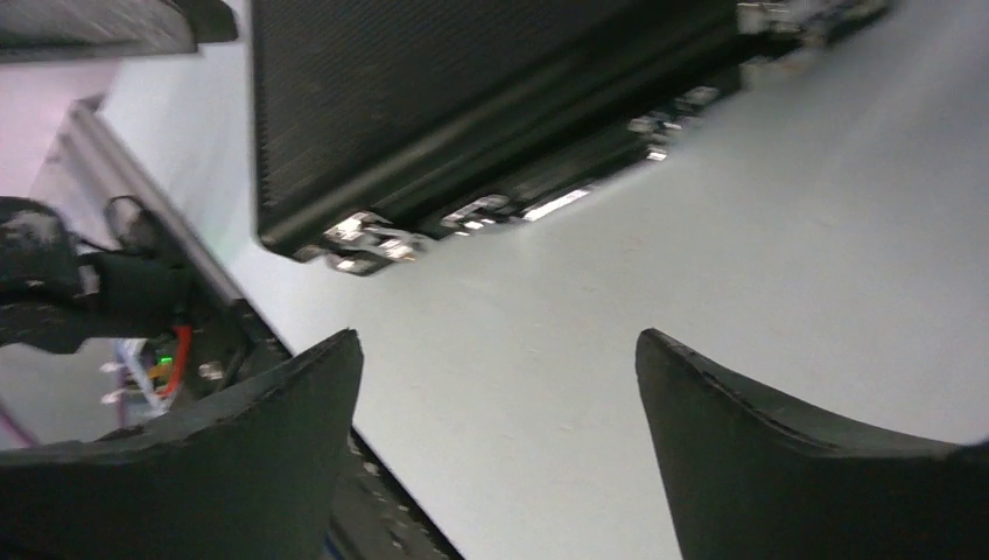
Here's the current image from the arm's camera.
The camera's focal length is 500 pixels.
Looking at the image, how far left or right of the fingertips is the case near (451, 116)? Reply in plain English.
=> For the fingers to line up with the case near (451, 116), the hand should shift 2.0 cm to the left.
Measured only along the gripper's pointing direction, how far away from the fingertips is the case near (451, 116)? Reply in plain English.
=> The forward offset of the case near (451, 116) from the gripper's fingertips along the tool axis is 11.6 cm.
